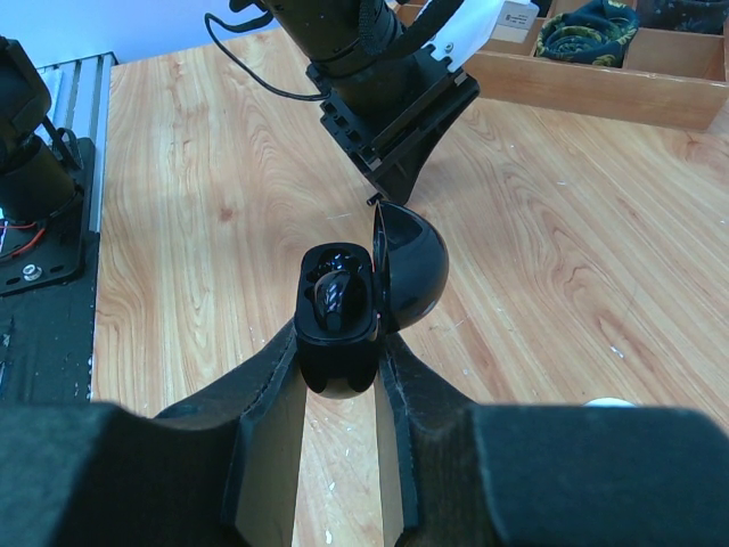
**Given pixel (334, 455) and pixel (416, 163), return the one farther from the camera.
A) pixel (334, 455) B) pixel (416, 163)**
B

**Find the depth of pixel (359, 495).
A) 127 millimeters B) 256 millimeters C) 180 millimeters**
B

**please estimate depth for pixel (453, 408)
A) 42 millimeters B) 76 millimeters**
B

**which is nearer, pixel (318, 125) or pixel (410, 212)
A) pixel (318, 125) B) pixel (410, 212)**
B

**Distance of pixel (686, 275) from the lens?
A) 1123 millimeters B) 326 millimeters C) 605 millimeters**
B

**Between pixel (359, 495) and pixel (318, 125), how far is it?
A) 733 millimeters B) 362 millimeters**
B

